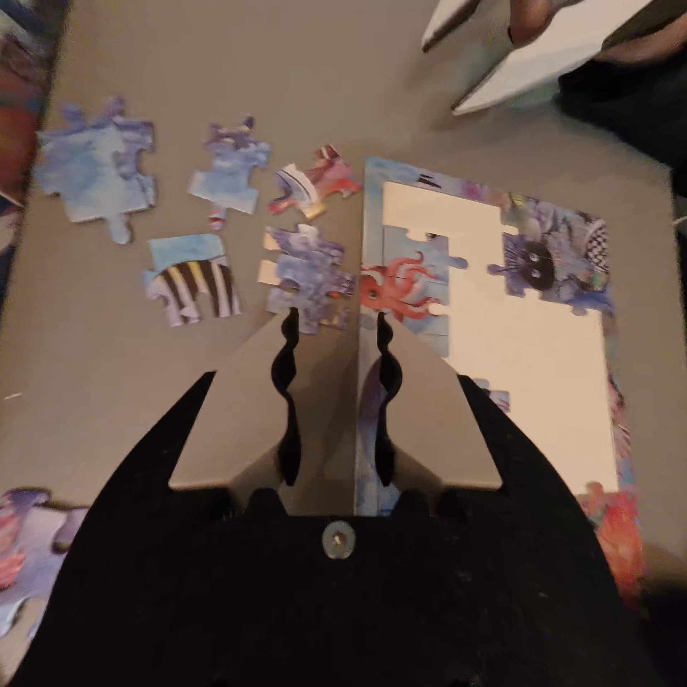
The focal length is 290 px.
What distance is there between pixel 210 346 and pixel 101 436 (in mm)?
61

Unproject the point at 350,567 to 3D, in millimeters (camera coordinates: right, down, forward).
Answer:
(1, 36, 47)

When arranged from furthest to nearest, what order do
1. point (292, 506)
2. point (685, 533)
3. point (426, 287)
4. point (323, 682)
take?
point (685, 533)
point (426, 287)
point (292, 506)
point (323, 682)

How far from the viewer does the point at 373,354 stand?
0.173m

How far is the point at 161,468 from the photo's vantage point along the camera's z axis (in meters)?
0.065

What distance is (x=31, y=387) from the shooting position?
5.00 inches

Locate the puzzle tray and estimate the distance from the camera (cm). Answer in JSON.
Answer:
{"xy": [520, 371], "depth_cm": 20.0}

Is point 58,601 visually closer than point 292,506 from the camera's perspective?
Yes

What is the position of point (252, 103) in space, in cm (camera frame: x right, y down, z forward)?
(-5.5, -14.4, 17.3)

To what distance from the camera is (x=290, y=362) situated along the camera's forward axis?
10.5 cm

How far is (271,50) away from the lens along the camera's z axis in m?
0.181

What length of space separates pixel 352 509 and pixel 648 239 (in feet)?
1.127

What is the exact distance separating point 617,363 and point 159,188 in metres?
0.337

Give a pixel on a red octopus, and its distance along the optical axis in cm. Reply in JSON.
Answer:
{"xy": [401, 286], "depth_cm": 18.4}

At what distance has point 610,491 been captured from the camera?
0.679 feet

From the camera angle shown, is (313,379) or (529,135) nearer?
(313,379)

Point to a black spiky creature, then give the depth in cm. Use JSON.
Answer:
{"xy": [546, 264], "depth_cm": 22.0}

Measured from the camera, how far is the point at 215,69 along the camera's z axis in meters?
0.169

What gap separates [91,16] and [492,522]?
283 millimetres

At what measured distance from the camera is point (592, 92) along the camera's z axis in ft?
0.793
